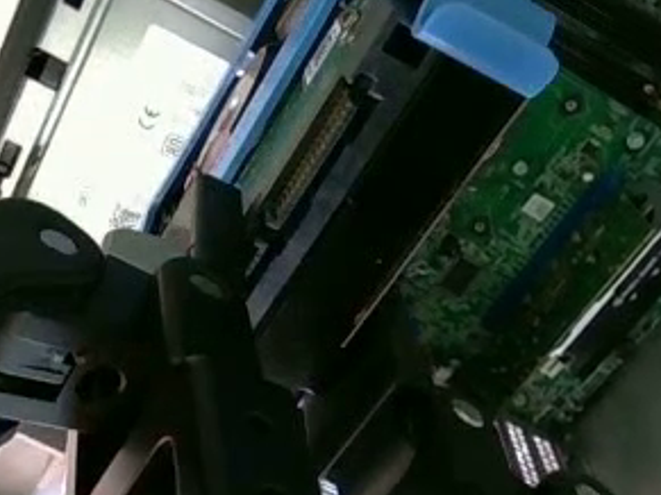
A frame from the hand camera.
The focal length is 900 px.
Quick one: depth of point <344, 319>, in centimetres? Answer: 13.8 centimetres
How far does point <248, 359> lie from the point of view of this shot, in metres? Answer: 0.101 metres
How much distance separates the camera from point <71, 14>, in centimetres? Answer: 28.9 centimetres
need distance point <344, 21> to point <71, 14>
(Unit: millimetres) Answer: 173 millimetres
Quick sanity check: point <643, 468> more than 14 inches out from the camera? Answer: Yes
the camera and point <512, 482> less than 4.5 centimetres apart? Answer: No
